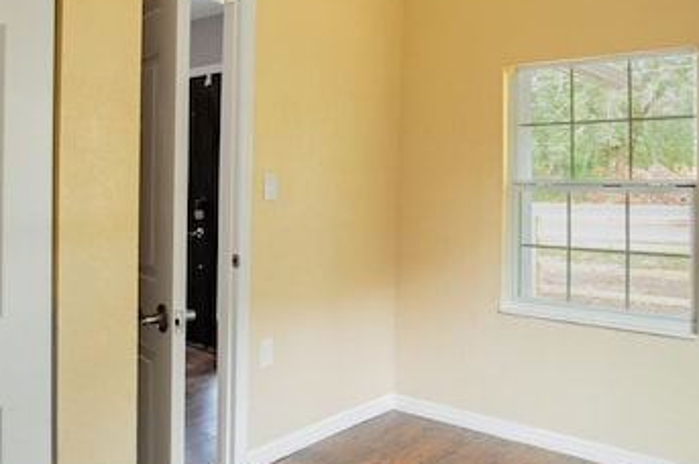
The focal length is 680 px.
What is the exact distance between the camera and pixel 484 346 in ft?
12.1

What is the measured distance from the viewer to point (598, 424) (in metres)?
3.38

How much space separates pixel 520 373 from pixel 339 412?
3.10ft

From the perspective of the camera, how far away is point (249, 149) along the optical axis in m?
2.97

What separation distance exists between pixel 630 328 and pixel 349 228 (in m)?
1.40

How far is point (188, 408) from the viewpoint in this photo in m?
3.90

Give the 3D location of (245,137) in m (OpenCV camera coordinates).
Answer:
(-0.47, -0.42, 2.95)

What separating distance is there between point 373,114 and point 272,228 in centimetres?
99

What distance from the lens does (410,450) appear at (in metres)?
3.42

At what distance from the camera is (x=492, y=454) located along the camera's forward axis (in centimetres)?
341

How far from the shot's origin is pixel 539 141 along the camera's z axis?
3567mm

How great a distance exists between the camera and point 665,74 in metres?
3.18

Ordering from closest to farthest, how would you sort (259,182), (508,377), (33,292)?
(33,292) → (259,182) → (508,377)

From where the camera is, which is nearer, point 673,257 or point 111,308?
point 111,308

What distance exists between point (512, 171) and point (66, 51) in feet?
8.65

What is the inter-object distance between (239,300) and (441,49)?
1807 millimetres

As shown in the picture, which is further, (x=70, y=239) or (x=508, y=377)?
(x=508, y=377)

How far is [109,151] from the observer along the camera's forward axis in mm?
1515

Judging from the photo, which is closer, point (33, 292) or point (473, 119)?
point (33, 292)

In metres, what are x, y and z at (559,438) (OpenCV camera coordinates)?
(1.00, 0.99, 3.48)

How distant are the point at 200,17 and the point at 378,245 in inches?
95.1

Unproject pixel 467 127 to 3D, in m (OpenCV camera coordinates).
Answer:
(0.63, -0.57, 3.66)

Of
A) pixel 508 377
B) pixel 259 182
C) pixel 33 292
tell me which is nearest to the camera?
pixel 33 292
